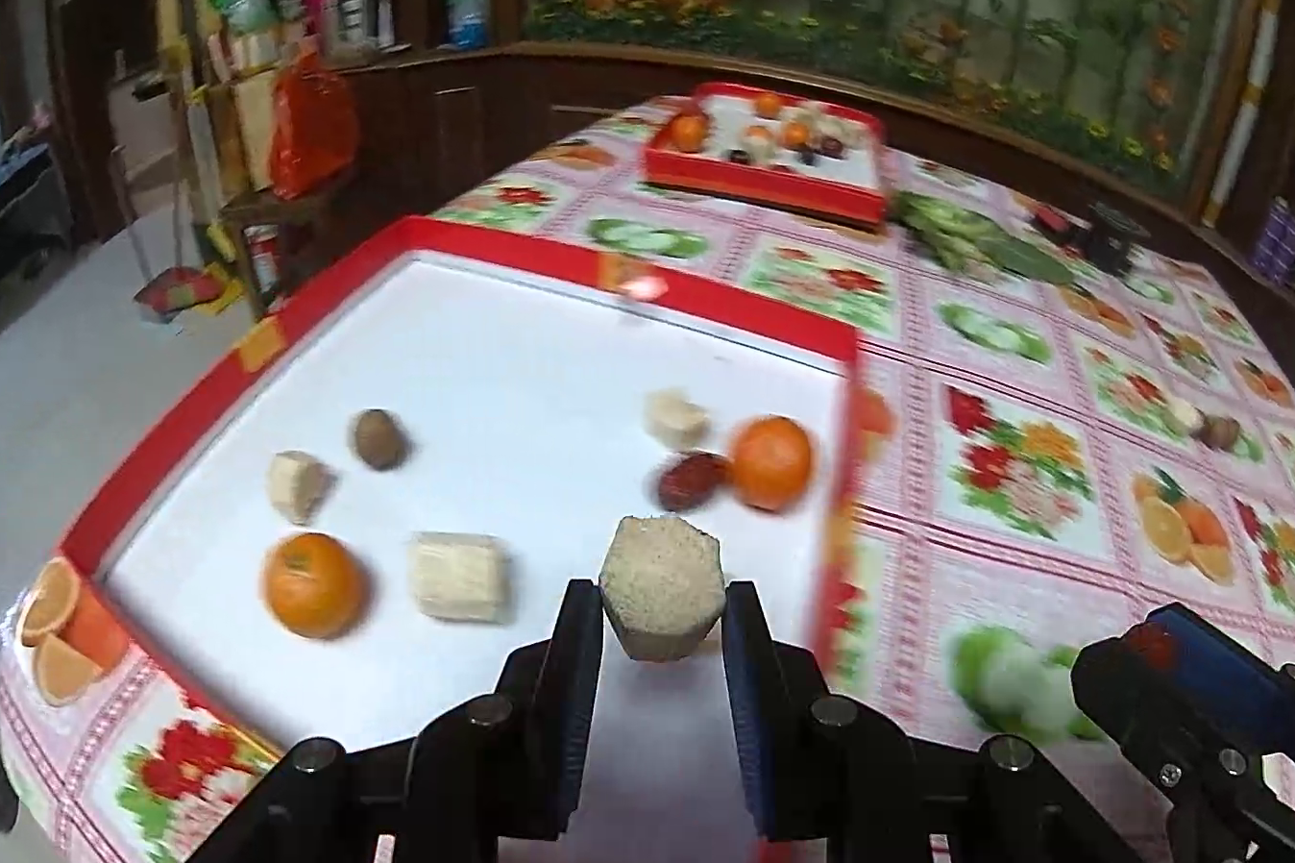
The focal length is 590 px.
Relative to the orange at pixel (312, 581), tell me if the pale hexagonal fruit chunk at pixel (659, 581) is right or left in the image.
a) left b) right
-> b)
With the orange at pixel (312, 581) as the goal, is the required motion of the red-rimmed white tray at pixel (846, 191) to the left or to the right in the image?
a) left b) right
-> a)
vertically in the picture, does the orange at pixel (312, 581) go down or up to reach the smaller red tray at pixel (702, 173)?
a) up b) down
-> a)
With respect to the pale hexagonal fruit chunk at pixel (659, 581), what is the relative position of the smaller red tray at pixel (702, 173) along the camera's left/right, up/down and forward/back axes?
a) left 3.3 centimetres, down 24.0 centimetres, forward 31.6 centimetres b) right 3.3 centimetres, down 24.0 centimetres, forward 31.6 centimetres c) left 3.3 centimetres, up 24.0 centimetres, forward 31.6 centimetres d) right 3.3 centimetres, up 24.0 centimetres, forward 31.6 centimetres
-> d)
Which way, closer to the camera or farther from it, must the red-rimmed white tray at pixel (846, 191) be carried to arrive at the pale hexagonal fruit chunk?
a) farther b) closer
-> b)
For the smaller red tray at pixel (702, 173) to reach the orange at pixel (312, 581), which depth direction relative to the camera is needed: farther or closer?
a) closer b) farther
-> a)
